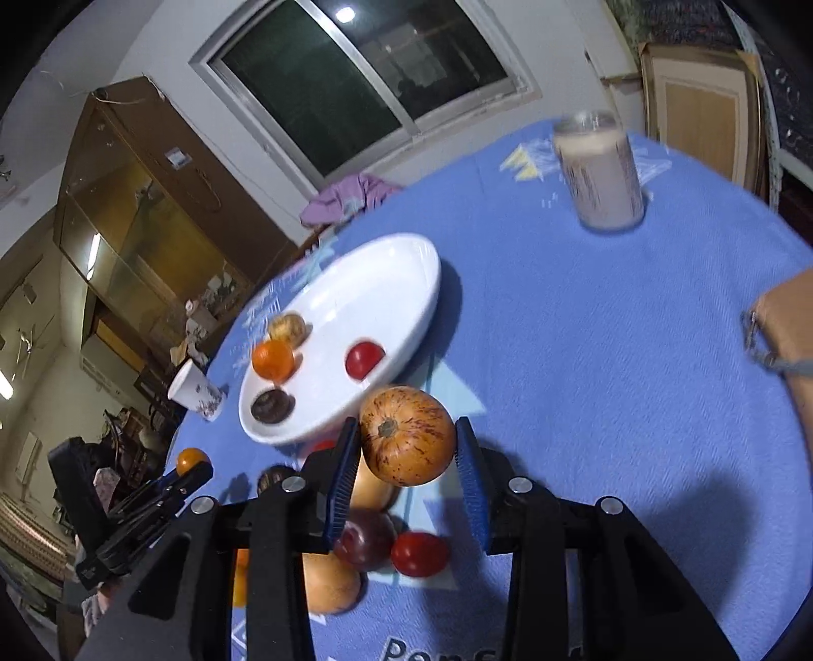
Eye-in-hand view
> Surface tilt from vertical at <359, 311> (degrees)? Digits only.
87
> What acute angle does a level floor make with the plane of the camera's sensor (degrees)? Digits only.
56
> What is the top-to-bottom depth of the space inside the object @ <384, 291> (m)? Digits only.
0.03
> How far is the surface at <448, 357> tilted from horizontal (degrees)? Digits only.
0
